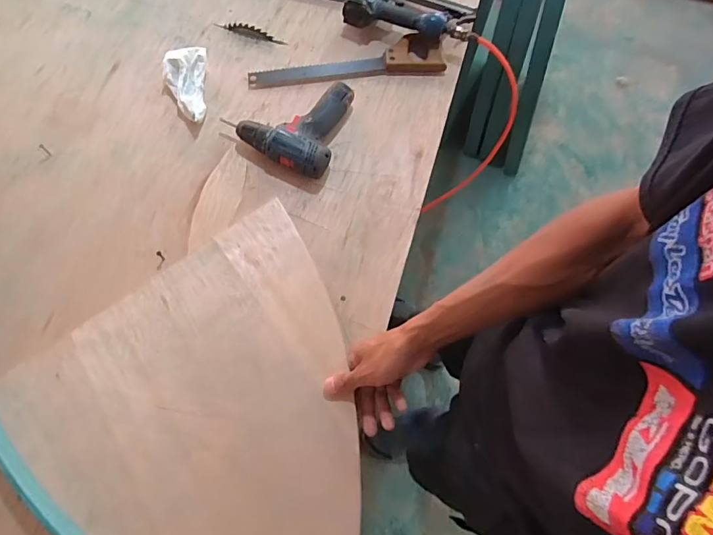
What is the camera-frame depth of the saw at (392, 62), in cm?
85.5
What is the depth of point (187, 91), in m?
0.80
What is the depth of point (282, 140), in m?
0.74
